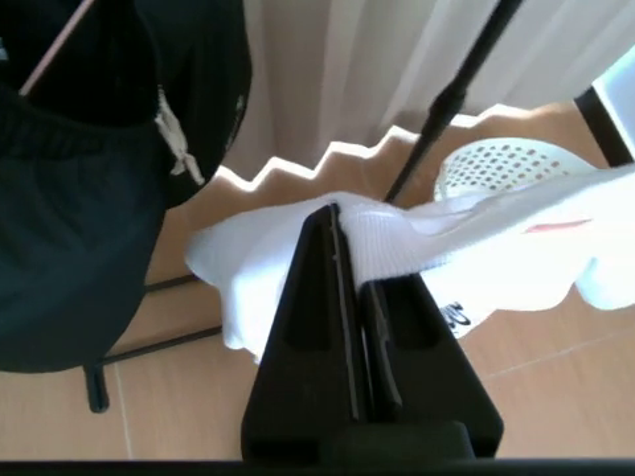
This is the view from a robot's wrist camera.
> Let me know the depth of the surface at [37, 450].
Options: 52.0 cm | 99.6 cm
99.6 cm
> I'd like the distance from the camera to the surface at [226, 402].
Options: 54.6 cm | 108.8 cm
108.8 cm
> The surface at [62, 443] and the surface at [168, 70]: distance?
Options: 101.3 cm | 211.4 cm | 920.1 cm | 441.0 cm
101.3 cm
> What's the camera depth reading for the surface at [191, 184]?
Options: 26.6 cm | 95.7 cm | 14.1 cm | 50.5 cm
50.5 cm
> what is distance between the surface at [52, 192] and the surface at [191, 184]
Options: 22.4 cm | 15.2 cm | 33.0 cm | 48.6 cm
22.4 cm
> Depth of the surface at [9, 278] from the viewer?
Options: 17.2 cm | 67.8 cm | 27.1 cm | 42.9 cm
27.1 cm
> Is the surface at [52, 192] more in the foreground than the surface at [168, 70]?
Options: Yes | No
Yes
